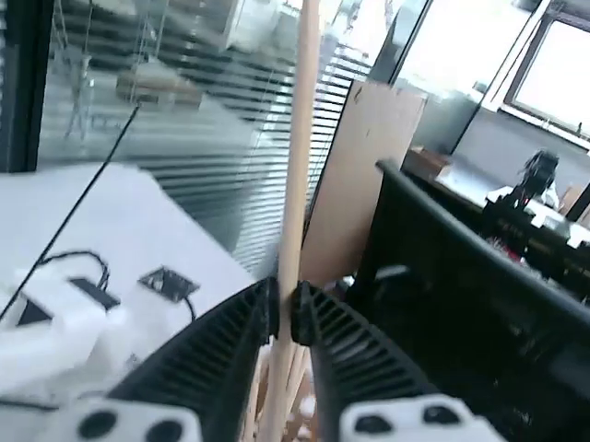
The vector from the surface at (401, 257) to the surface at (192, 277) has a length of 380 millimeters.
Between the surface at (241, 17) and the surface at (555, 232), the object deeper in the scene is the surface at (555, 232).
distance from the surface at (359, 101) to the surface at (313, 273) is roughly 590 millimeters
